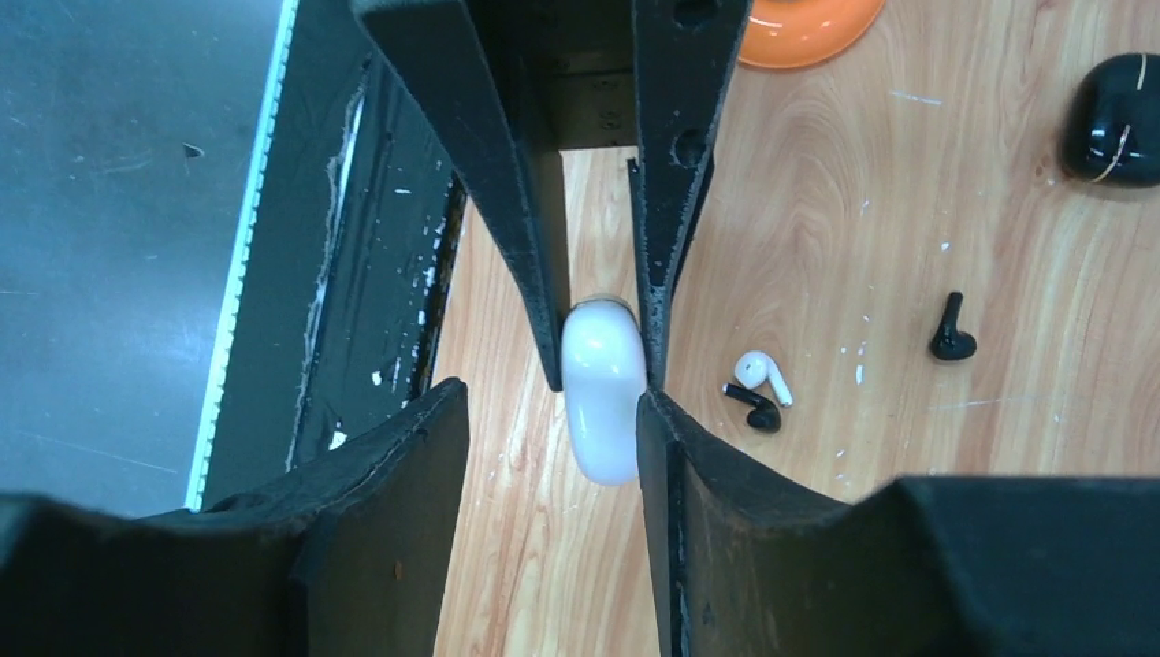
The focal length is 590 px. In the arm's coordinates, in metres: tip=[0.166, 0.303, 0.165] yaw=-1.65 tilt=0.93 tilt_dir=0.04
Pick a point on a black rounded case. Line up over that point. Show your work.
Black rounded case: at (1111, 117)
Spot straight below the gripper: (560, 393)
Error right in the picture ≈ 0.208 m
Error up in the picture ≈ 0.105 m
Picture right, in the arm's axes = (cos(yaw), sin(yaw)) = (cos(-1.65), sin(-1.65)) = (-0.079, -0.997)
Picture up, in the arm's axes = (-sin(yaw), cos(yaw)) = (0.997, -0.079)
Move = error right × picture right + error up × picture up = 0.208 × (-0.079, -0.997) + 0.105 × (0.997, -0.079) = (0.088, -0.216) m
New position = tip + move = (0.166, 0.303) + (0.088, -0.216) = (0.254, 0.087) m
Length of the move = √(0.088² + (-0.216)²) = 0.233 m
Lined up already (within 0.02 m)? 0.233 ≥ 0.02, so no
